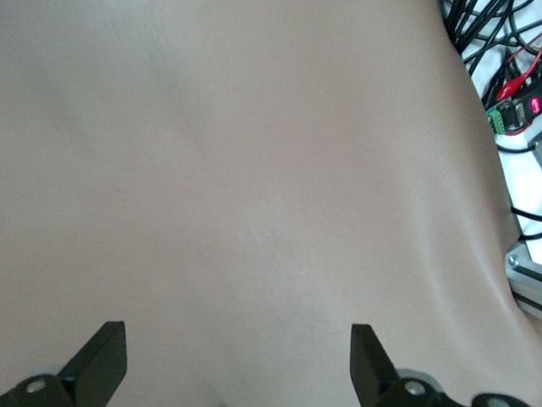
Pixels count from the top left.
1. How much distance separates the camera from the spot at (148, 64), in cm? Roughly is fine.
around 32 cm
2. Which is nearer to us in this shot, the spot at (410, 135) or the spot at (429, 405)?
the spot at (429, 405)
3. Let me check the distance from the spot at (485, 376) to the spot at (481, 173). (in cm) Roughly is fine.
around 26 cm
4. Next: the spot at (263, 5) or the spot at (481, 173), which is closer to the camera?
the spot at (263, 5)
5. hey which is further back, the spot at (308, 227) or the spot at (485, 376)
the spot at (485, 376)
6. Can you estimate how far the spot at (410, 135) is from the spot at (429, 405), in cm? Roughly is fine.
around 35 cm
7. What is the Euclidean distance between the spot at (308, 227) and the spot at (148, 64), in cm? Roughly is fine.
around 21 cm
